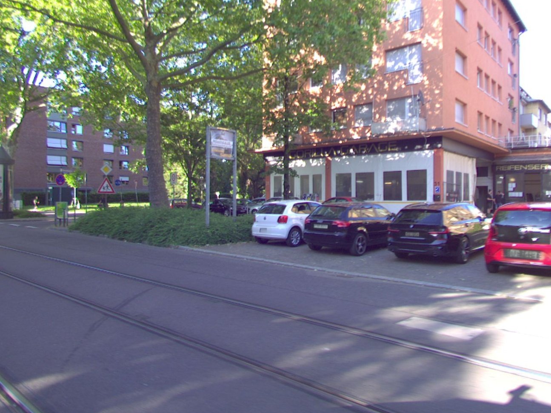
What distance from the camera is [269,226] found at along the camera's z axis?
44.0 ft

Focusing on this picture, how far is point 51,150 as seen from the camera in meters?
76.8

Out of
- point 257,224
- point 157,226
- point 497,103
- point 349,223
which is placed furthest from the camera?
point 497,103

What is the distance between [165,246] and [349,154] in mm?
14840

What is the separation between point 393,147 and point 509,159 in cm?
1078

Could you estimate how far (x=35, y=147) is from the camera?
75021mm

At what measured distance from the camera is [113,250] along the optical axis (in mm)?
12651

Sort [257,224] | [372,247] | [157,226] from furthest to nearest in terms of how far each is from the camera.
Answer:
[157,226], [257,224], [372,247]

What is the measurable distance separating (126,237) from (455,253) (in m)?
11.9

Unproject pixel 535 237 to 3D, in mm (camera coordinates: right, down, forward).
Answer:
(5081, 583, 8097)

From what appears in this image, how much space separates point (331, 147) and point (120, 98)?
16068 millimetres

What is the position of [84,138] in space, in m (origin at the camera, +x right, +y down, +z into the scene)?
(-35.82, -12.39, 80.93)

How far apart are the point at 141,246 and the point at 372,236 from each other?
24.7 feet

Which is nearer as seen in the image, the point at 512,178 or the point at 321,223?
the point at 321,223

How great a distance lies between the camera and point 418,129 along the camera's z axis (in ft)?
71.1

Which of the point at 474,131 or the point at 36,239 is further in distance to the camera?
the point at 474,131

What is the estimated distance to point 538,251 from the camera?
811 centimetres

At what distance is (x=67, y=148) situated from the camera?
3101 inches

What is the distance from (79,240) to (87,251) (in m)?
3.98

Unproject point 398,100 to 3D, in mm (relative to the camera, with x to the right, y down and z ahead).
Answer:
(7000, -5853, 23697)

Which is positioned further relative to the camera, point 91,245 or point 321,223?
point 91,245

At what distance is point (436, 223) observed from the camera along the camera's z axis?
32.2 ft

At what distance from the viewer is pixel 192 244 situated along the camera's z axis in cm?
1400
